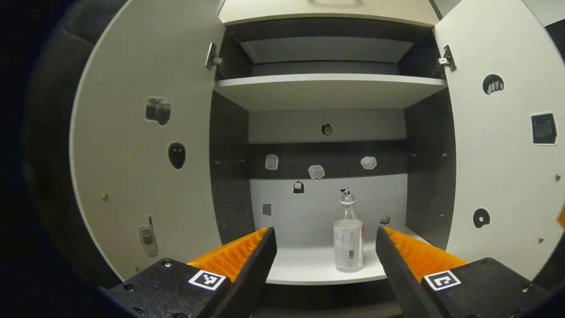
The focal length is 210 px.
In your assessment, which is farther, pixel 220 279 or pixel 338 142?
pixel 338 142

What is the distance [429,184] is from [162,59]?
0.590 meters

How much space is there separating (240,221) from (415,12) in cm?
72.7

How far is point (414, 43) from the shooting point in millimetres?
381

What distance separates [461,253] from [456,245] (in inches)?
0.98

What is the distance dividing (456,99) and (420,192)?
302mm

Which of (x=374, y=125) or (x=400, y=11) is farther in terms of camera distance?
(x=374, y=125)

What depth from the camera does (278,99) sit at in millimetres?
476

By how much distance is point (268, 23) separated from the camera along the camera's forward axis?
1.155 ft

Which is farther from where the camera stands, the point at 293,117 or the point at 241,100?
the point at 293,117

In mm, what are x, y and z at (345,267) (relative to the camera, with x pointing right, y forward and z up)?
(112, 351, -256)

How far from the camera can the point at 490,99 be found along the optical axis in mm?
172

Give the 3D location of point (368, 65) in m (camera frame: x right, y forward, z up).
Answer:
(0.263, 0.546, 0.341)

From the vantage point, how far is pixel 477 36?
0.153 m

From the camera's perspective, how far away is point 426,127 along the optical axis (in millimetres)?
408

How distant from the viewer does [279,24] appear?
0.360 meters

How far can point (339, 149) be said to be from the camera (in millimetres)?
571

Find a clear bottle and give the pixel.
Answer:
(348, 236)
